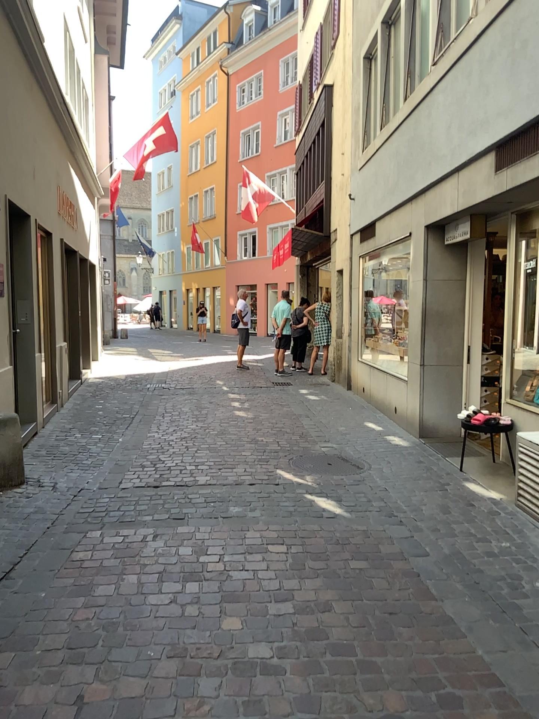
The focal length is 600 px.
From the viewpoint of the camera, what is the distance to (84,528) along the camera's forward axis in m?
3.72

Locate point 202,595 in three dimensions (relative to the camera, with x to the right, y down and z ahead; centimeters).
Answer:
(-33, 113, 285)

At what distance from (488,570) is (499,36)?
11.4 ft

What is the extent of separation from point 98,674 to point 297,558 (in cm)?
132

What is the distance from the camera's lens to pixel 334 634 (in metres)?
2.53

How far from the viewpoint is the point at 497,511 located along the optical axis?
163 inches

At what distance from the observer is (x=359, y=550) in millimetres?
3439

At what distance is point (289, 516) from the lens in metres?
3.97

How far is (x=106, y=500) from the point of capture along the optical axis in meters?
4.25

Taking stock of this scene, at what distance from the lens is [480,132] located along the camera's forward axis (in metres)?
4.40

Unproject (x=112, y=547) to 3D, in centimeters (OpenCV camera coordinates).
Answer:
(-90, 108, 340)

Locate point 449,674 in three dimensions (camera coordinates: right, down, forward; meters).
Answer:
(0.68, 1.20, 2.28)

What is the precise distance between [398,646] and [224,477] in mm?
2542

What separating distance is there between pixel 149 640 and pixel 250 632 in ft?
1.38

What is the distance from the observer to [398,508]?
4.20 meters

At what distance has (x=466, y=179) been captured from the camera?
15.9 ft
